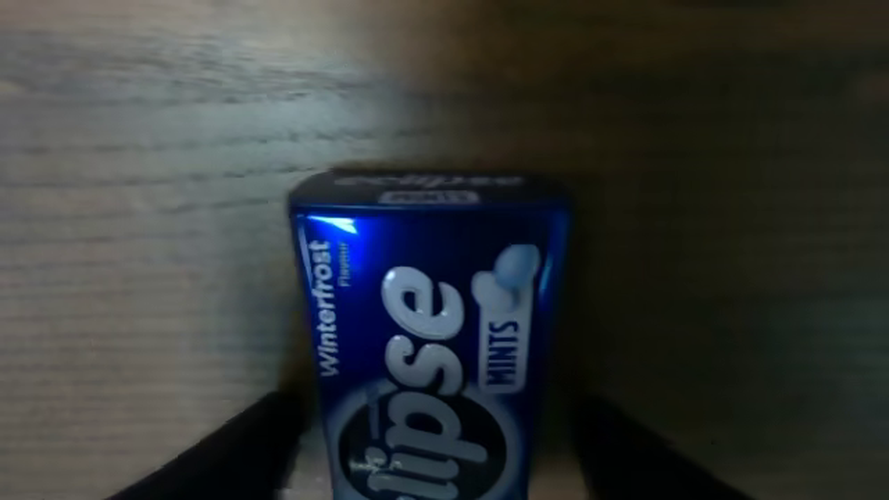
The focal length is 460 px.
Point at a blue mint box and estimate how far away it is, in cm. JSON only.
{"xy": [431, 249], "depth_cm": 6.0}
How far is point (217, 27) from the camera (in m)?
0.071
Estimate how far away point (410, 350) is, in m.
0.065
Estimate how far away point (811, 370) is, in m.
0.094
